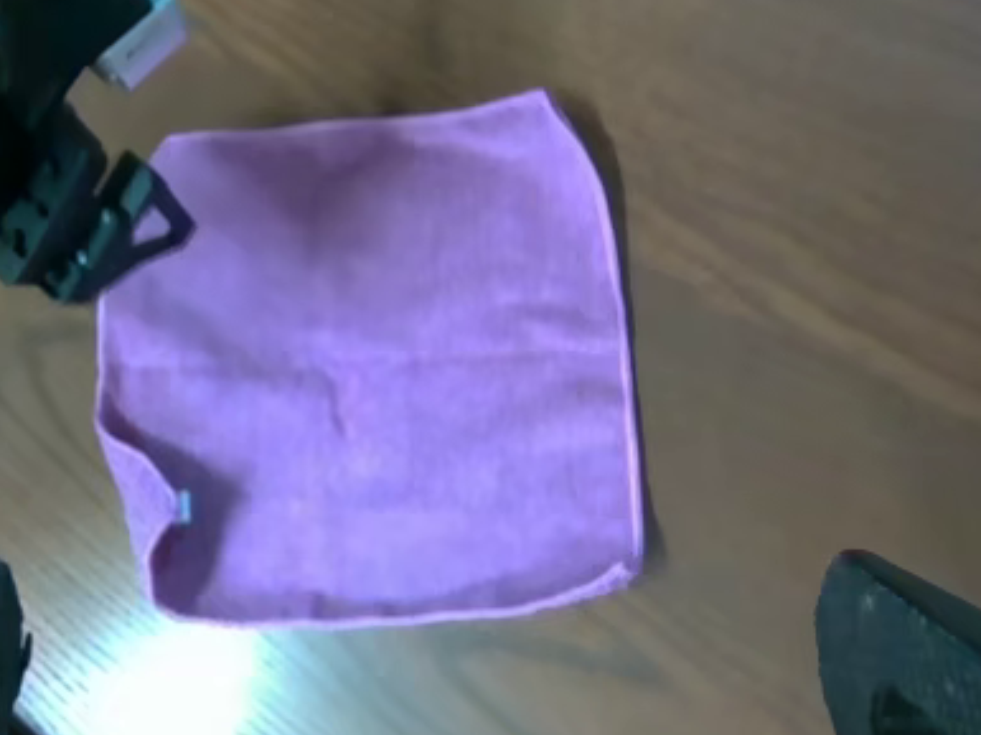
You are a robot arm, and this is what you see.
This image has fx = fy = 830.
Q: Teleop check — nudging the hand 70cm forward, would it still be short of the purple cloth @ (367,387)?
A: No
